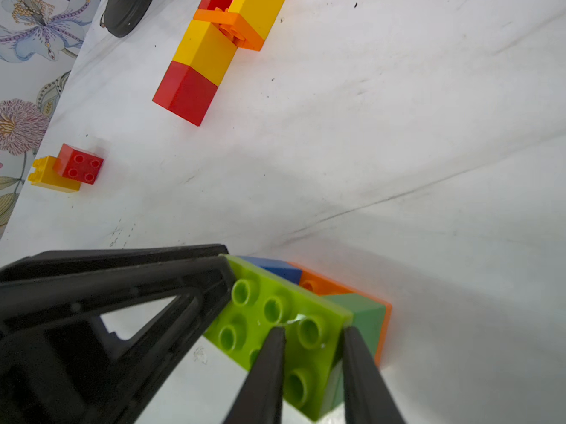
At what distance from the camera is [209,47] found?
0.239m

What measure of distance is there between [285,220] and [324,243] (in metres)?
0.032

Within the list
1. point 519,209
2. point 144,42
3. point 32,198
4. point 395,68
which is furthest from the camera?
point 32,198

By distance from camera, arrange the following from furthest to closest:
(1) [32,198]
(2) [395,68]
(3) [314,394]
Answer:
1. (1) [32,198]
2. (2) [395,68]
3. (3) [314,394]

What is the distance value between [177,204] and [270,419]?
0.207 m

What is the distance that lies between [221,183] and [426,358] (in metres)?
0.172

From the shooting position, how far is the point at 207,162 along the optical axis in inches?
9.66

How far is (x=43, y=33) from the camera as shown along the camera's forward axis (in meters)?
0.547

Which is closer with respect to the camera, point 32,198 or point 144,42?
point 144,42

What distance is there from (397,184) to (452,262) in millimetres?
44

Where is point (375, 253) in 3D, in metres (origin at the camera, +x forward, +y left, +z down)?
(0.147, -0.049, 0.020)

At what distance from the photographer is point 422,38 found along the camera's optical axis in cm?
15.1

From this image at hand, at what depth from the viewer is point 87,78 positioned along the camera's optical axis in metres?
0.468

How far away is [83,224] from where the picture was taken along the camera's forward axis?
35.6 centimetres

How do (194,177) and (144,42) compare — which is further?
(144,42)

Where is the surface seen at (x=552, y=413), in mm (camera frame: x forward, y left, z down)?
(99, -97, 67)

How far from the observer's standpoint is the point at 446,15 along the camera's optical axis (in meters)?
0.145

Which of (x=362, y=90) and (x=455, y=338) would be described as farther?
(x=362, y=90)

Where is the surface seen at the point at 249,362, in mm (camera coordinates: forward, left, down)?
(108, 11, 49)

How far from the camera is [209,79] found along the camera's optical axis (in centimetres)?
25.1

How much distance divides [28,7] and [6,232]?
0.365 meters

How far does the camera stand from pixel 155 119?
31.3 cm

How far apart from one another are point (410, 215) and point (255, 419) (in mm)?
108
